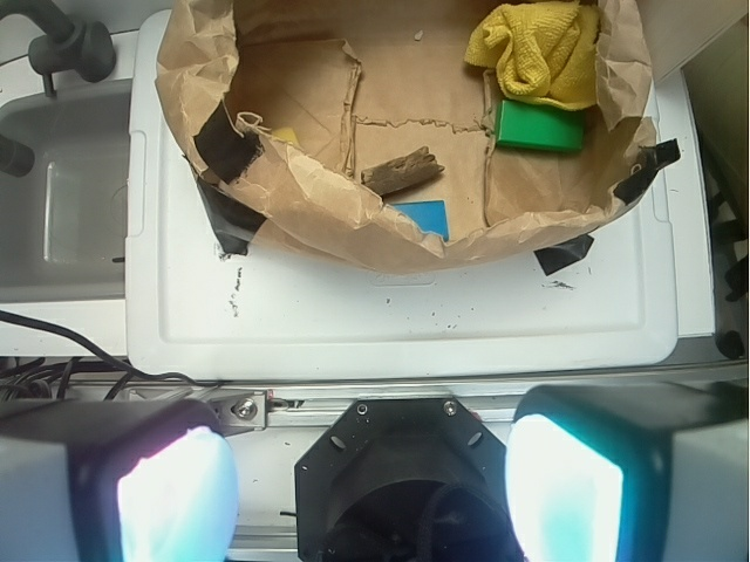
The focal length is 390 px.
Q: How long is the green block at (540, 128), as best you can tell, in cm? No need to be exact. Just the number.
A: 6
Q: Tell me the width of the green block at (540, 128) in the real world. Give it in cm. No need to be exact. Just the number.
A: 3
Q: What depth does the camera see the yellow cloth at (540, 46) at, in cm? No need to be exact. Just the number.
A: 23
